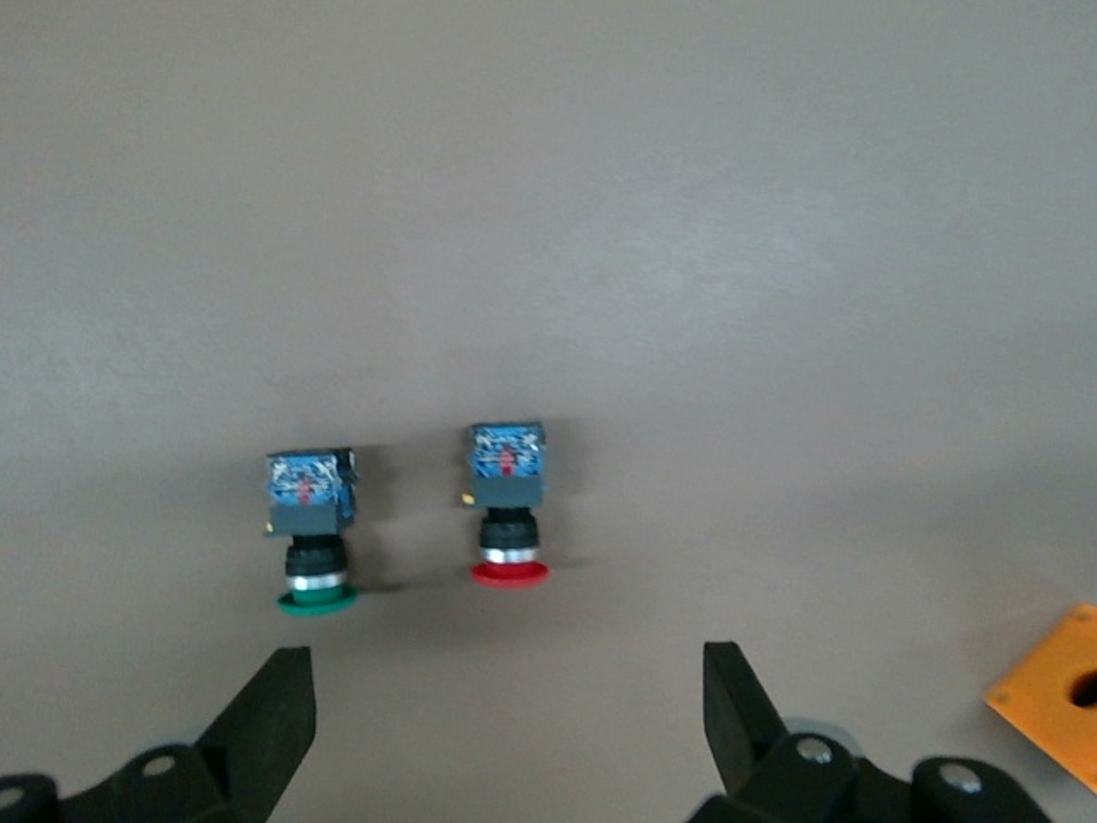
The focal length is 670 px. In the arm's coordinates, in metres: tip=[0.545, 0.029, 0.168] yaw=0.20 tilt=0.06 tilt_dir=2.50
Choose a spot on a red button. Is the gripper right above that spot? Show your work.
Red button: at (509, 498)
Where the gripper would land: (541, 505)
Gap right in the image: about -0.013 m
Gap up in the image: about 0.010 m
Image right, in the arm's axes = (cos(yaw), sin(yaw)) = (cos(0.20), sin(0.20)) = (0.980, 0.199)
Image up, in the arm's axes = (-sin(yaw), cos(yaw)) = (-0.199, 0.980)
Move = gap right * image right + gap up * image up = -0.013 * (0.980, 0.199) + 0.010 * (-0.199, 0.980) = (-0.015, 0.007) m
New position = tip + move = (0.545, 0.029) + (-0.015, 0.007) = (0.530, 0.036) m
Length of the move = sqrt((-0.015)^2 + 0.007^2) = 0.017 m
Lined up (within 0.02 m)? 0.017 < 0.02, so yes
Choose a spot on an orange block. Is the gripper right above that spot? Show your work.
Orange block: at (1055, 695)
Where the gripper would land: (541, 505)
Gap right in the image: about 0.246 m
Gap up in the image: about -0.090 m
Image right, in the arm's axes = (cos(yaw), sin(yaw)) = (cos(0.20), sin(0.20)) = (0.980, 0.199)
Image up, in the arm's axes = (-sin(yaw), cos(yaw)) = (-0.199, 0.980)
Move = gap right * image right + gap up * image up = 0.246 * (0.980, 0.199) + (-0.090) * (-0.199, 0.980) = (0.259, -0.039) m
New position = tip + move = (0.545, 0.029) + (0.259, -0.039) = (0.804, -0.010) m
Length of the move = sqrt(0.259^2 + (-0.039)^2) = 0.262 m
Lined up (within 0.02 m)? 0.262 >= 0.02, so no
